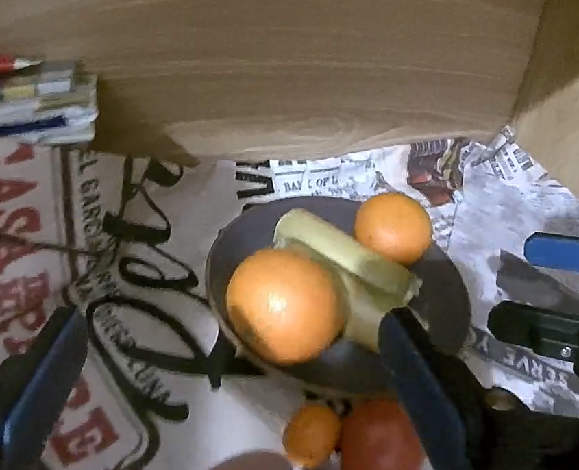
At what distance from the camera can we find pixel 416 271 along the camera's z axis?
0.332 meters

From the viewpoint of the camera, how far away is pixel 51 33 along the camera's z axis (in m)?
0.250

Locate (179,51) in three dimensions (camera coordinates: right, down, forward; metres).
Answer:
(-0.085, -0.146, 0.303)

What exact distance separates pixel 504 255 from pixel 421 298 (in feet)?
0.415

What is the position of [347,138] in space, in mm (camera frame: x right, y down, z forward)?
(62, -99, 429)

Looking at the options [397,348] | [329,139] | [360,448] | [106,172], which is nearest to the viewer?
[397,348]

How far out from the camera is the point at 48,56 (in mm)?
260

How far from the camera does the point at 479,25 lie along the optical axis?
39.0cm

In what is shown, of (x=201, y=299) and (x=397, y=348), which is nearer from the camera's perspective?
(x=397, y=348)

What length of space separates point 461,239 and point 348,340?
0.191 metres

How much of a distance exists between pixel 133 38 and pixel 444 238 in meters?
0.331

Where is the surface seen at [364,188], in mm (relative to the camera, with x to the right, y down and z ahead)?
(81, -49, 442)

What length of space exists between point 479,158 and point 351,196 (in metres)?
0.215

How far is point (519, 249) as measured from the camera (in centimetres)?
38.3

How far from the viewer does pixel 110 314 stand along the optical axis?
25.7 centimetres

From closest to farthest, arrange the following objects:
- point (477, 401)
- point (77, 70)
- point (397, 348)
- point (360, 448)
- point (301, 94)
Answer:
1. point (477, 401)
2. point (397, 348)
3. point (360, 448)
4. point (77, 70)
5. point (301, 94)

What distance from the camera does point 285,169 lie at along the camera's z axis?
1.349 feet

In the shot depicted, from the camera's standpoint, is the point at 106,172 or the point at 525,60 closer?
the point at 106,172

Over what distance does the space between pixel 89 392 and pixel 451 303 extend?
25.6 centimetres

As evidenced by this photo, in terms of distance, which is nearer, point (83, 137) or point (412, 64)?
point (83, 137)

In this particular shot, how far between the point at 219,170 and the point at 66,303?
0.180 m

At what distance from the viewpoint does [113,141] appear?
329 mm

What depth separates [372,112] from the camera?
16.43 inches
